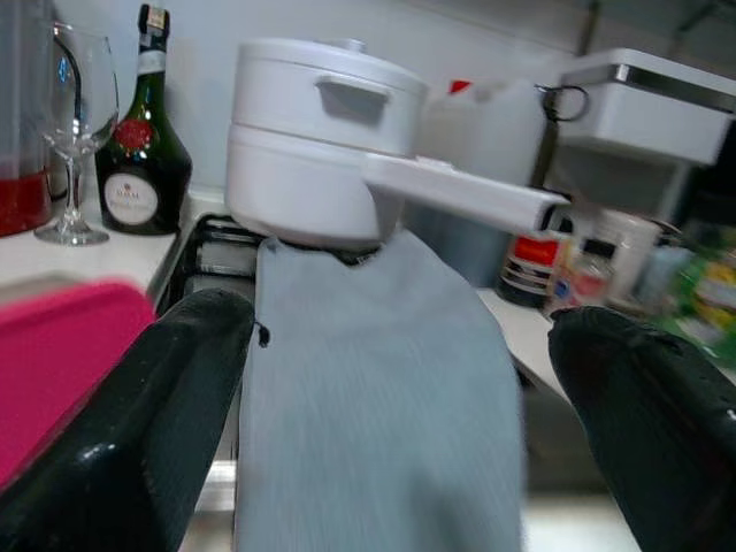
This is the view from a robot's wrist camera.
Please determine whether pixel (612,432) is closer to the camera than pixel (707,276). yep
Which is nearer to us in this shot, pixel (349,59) or pixel (431,382)? pixel (431,382)
What's the as-the-crow-flies distance from pixel (707,276) to pixel (612,432)? 455 millimetres
Which is at a greater distance from the camera, pixel (710,405) or pixel (77,240)? pixel (77,240)
What's the distance between pixel (431,382) and pixel (722,306)? 365 millimetres
